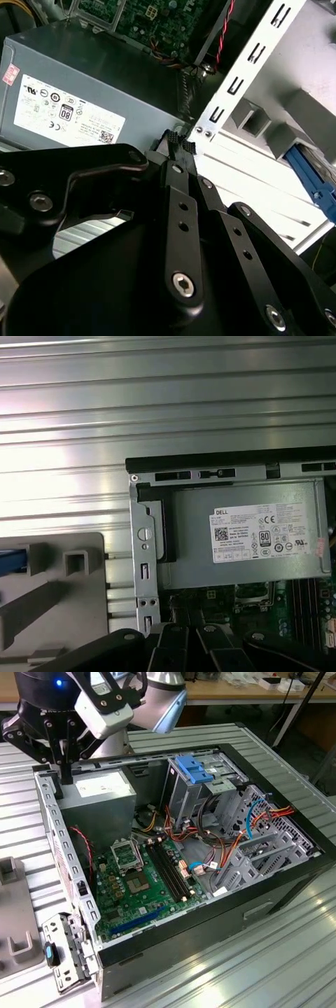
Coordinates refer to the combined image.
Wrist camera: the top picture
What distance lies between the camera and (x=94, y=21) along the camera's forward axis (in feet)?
0.907

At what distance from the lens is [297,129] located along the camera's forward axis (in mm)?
361

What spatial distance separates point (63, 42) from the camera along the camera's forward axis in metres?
0.216

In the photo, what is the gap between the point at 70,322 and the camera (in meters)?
0.053

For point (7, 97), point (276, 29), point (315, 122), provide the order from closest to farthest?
point (276, 29)
point (7, 97)
point (315, 122)

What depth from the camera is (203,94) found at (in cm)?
25.1

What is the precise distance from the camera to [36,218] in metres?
0.066

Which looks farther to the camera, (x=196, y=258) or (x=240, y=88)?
(x=240, y=88)

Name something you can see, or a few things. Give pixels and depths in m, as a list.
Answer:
- blue rail (316, 186): 0.287 m

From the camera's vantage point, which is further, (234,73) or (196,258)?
(234,73)

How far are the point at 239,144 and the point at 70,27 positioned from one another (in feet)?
0.842

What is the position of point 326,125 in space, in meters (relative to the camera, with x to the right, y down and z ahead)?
(0.154, -0.041, 0.272)

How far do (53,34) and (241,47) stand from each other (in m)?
0.150

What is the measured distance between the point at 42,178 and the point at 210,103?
130 millimetres

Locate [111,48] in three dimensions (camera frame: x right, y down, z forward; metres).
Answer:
(-0.055, -0.116, 0.265)

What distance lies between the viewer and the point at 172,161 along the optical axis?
13.0cm

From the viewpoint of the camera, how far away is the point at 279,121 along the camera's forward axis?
0.369 m

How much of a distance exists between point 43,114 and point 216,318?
7.41 inches
